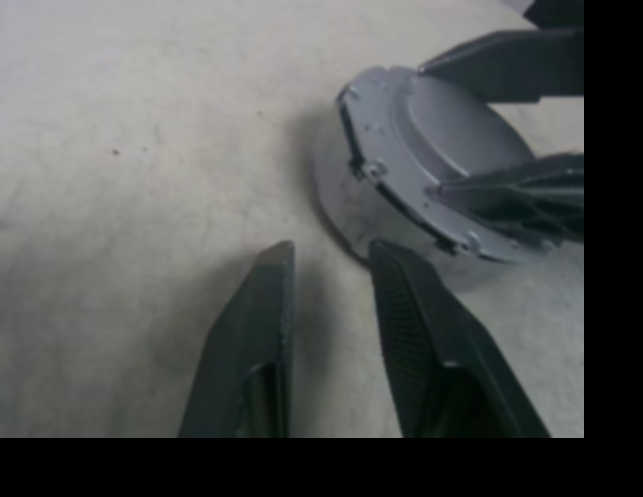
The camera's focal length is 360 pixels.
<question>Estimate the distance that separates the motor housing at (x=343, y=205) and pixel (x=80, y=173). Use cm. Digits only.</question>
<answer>8.5</answer>
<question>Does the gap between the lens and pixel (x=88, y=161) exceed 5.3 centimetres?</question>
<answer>yes</answer>
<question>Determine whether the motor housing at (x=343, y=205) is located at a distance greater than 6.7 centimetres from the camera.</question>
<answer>yes</answer>
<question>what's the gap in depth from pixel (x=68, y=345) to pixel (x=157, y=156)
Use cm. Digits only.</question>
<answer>4.0</answer>
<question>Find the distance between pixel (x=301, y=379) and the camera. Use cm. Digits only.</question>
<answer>9.7</answer>
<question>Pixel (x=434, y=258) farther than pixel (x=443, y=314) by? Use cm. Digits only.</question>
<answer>4.3</answer>
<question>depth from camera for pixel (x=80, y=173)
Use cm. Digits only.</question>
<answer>11.4</answer>
